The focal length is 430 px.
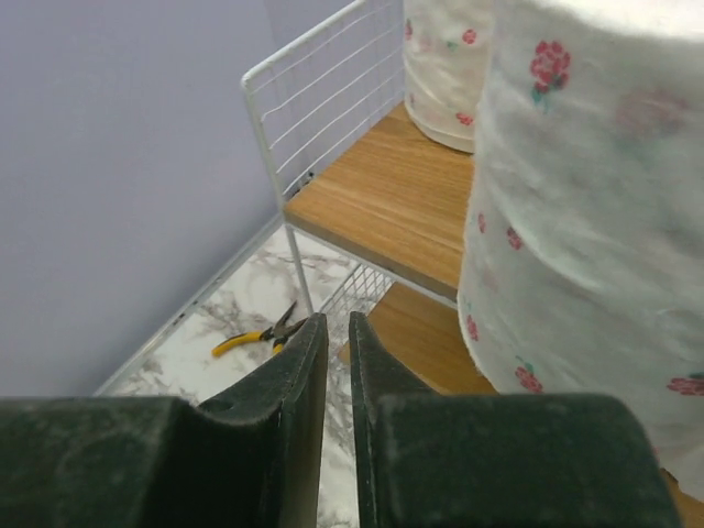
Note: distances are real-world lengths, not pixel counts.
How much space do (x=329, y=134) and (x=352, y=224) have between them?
64.1cm

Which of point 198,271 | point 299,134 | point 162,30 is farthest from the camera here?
point 299,134

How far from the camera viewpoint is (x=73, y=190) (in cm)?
53.4

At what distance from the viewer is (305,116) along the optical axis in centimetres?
80.3

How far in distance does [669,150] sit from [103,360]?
2.484ft

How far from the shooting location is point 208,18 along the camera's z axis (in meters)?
0.603

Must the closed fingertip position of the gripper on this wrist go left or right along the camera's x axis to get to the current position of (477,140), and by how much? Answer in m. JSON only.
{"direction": "right", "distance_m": 0.037}

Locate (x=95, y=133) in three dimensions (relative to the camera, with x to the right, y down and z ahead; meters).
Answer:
(-0.324, -0.165, 0.532)

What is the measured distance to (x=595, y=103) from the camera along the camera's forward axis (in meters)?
0.069

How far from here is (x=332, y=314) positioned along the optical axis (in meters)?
0.674

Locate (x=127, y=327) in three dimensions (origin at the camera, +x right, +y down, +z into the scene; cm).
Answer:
(-35.9, 9.6, 67.5)

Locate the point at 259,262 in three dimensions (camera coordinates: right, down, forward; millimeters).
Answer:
(-169, -7, 762)

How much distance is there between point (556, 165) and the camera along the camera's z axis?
0.271 ft

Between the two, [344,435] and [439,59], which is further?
[344,435]

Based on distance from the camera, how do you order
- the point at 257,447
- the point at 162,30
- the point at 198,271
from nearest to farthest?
the point at 257,447 < the point at 162,30 < the point at 198,271

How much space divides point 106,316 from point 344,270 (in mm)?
372

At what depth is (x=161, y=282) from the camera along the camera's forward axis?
0.702 metres

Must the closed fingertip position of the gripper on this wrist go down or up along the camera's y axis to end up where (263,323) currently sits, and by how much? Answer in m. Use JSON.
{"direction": "down", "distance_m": 0.071}

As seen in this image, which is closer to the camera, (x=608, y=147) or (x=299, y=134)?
(x=608, y=147)

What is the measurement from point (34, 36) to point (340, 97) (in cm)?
41.7

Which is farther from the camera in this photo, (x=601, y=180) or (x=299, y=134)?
(x=299, y=134)

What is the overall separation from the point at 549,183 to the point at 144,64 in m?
0.611

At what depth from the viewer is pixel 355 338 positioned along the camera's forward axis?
115mm

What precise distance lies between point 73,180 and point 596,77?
1.996 feet

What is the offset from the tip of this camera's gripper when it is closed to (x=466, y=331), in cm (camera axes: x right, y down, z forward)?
(4.6, 0.4, 0.4)

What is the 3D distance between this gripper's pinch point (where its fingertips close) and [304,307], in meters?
0.547

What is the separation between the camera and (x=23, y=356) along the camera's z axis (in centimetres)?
55.8
